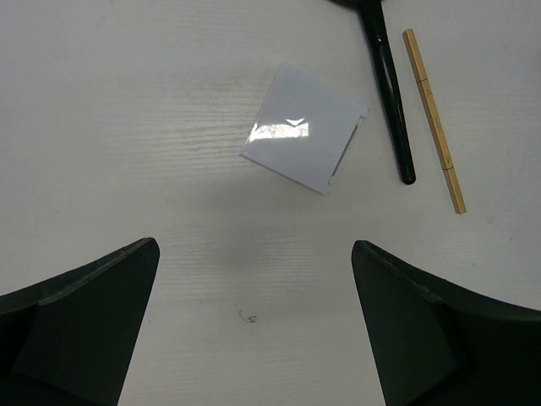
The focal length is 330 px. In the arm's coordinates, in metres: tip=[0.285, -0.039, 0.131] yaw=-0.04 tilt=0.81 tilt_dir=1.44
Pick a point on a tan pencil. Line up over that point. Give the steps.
Tan pencil: at (418, 67)
Where the gripper would land: (248, 218)
Error right in the image ≈ 0.130 m
Error up in the image ≈ 0.116 m
Image right, in the arm's axes = (cos(yaw), sin(yaw)) = (cos(-0.04), sin(-0.04)) = (0.999, -0.040)
Image up, in the arm's axes = (-sin(yaw), cos(yaw)) = (0.040, 0.999)
Move = error right · image right + error up · image up = 0.130 · (0.999, -0.040) + 0.116 · (0.040, 0.999) = (0.135, 0.111) m
Target = tip + move = (0.285, -0.039) + (0.135, 0.111) = (0.420, 0.072) m
Distance to move = √(0.135² + 0.111²) = 0.175 m
Lined up before moving (within 0.02 m)? 0.175 ≥ 0.02, so no
